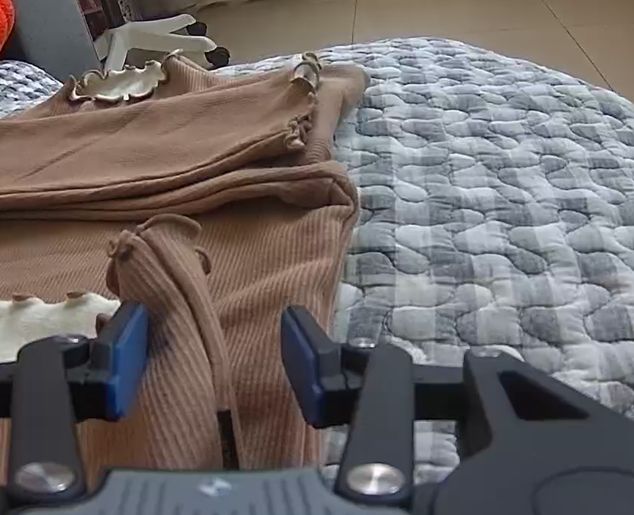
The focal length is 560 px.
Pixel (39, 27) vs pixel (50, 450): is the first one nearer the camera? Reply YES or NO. NO
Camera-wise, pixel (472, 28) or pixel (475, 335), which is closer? pixel (475, 335)
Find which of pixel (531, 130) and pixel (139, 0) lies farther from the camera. pixel (139, 0)
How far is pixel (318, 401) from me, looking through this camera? 10 centimetres
